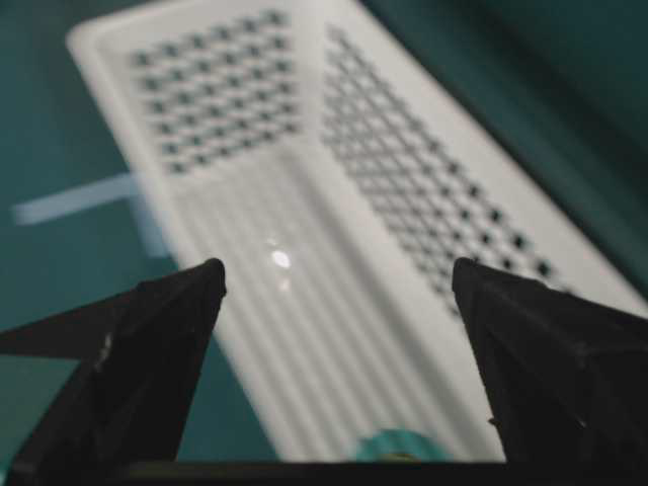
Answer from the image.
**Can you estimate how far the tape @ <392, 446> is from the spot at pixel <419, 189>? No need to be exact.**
around 0.13 m

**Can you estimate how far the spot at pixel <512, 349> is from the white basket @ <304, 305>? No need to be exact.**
around 0.26 m

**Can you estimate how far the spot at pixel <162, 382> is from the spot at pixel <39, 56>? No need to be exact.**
around 0.46 m

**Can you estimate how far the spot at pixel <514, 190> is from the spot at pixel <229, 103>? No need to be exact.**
around 0.19 m

